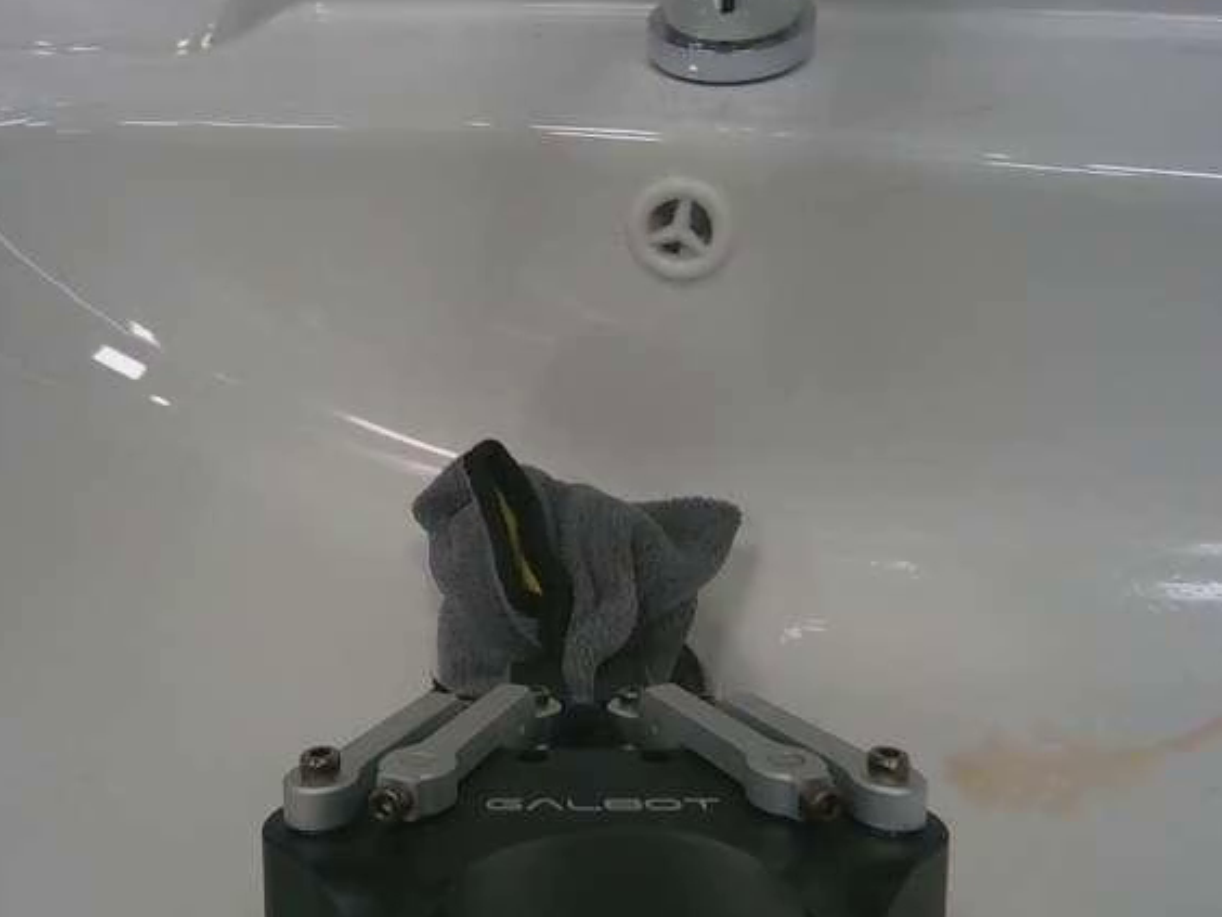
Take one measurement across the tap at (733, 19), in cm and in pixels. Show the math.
Actual size ≈ 4.8 cm
Opposite edges: (651, 19), (813, 19)
Size in pixels = 813 - 651 = 162 px
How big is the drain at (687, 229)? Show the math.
Actual size ≈ 2.8 cm
Opposite edges: (629, 229), (731, 229)
Size in pixels = 731 - 629 = 102 px
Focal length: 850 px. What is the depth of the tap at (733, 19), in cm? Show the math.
Depth = focal length * actual size / size in pixels = 850 * 4.8 / 162 = 25.2 cm
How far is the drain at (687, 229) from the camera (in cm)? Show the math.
Depth = focal length * actual size / size in pixels = 850 * 2.8 / 102 = 23.3 cm
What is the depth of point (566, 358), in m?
0.269
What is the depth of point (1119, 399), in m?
0.218
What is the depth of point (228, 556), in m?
0.284
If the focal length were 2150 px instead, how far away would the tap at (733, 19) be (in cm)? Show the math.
Depth = focal length * actual size / size in pixels = 2150 * 4.8 / 162 = 63.7 cm
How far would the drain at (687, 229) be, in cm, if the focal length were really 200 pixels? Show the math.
Depth = focal length * actual size / size in pixels = 200 * 2.8 / 102 = 5.5 cm
